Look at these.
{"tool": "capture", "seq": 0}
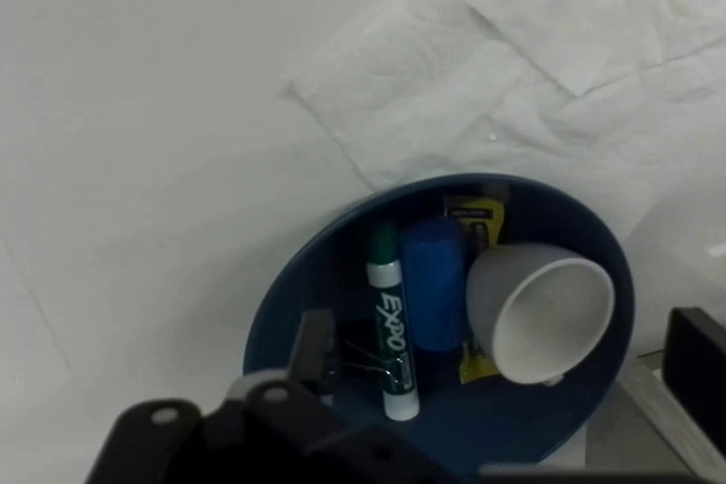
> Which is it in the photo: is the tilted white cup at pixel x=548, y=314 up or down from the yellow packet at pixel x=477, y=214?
Down
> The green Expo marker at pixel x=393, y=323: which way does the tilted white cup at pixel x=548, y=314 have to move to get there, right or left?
Left
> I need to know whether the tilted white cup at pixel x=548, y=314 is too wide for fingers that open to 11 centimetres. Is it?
No
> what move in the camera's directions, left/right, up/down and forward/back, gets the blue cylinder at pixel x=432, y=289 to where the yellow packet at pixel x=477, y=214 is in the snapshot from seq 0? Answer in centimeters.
Right 2.1 centimetres, up 3.6 centimetres, back 0.1 centimetres
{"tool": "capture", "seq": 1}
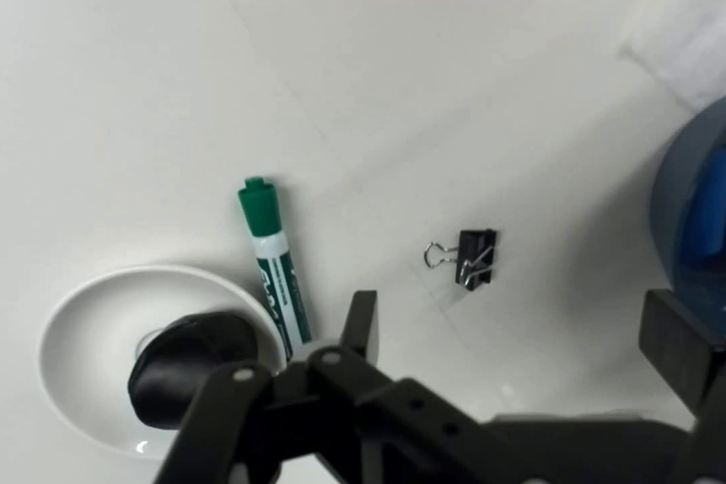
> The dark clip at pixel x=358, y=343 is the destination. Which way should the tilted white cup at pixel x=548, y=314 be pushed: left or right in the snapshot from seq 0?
Left
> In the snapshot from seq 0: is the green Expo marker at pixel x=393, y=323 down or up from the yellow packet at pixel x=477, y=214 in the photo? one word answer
Down
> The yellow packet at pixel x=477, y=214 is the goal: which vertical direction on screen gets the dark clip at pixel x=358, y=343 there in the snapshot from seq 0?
Up
